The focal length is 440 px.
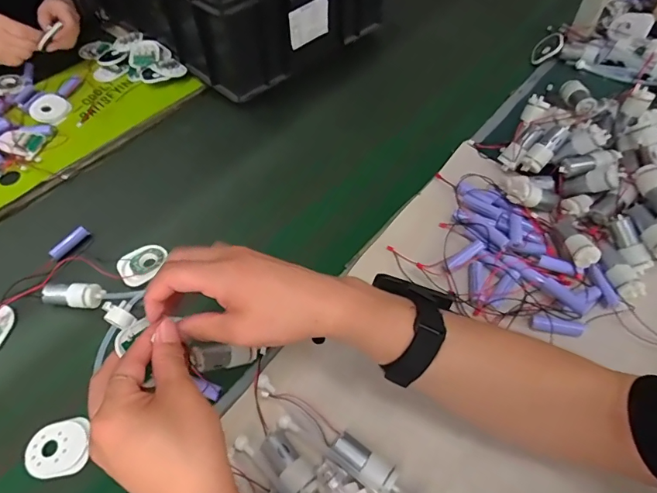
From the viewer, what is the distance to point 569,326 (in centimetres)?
46.7

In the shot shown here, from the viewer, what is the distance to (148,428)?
10.43 inches

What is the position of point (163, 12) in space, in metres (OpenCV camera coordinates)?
(-0.275, -0.390, 0.724)

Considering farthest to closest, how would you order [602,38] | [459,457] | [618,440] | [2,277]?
[602,38], [2,277], [459,457], [618,440]

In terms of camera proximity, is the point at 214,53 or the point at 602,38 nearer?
the point at 214,53

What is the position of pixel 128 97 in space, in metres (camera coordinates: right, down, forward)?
(-0.335, -0.249, 0.724)

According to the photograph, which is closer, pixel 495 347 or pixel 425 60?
pixel 495 347

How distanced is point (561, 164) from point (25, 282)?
0.662 metres

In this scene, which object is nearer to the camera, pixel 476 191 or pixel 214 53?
pixel 476 191

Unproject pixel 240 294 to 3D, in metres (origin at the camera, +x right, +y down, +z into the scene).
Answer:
(-0.063, 0.035, 0.314)

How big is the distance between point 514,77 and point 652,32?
256 mm

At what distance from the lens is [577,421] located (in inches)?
14.04

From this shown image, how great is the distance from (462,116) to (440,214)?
2.067 feet

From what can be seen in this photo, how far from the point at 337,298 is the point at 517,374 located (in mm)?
150

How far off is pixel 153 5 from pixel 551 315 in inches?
29.81

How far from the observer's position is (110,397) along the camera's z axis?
275 mm

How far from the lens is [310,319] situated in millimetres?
325

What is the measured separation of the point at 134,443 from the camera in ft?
0.854

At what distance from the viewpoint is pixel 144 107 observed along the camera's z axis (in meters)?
0.723

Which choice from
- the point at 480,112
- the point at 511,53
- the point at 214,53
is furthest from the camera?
the point at 480,112

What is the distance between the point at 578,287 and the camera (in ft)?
1.633

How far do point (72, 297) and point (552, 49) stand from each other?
0.795m

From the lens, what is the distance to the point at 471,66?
3.271 feet
